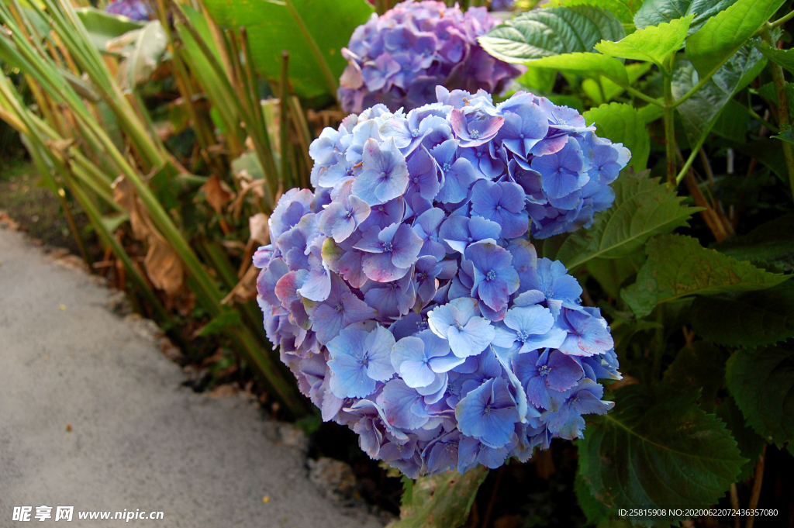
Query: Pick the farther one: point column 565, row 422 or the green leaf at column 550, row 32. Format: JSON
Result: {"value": "green leaf at column 550, row 32"}
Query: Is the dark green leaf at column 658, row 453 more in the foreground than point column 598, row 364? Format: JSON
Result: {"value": false}
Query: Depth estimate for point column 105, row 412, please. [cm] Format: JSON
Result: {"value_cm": 49.5}
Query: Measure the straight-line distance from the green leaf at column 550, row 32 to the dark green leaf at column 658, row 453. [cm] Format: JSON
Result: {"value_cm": 25.8}
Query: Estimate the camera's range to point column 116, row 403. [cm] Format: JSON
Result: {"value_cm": 50.9}
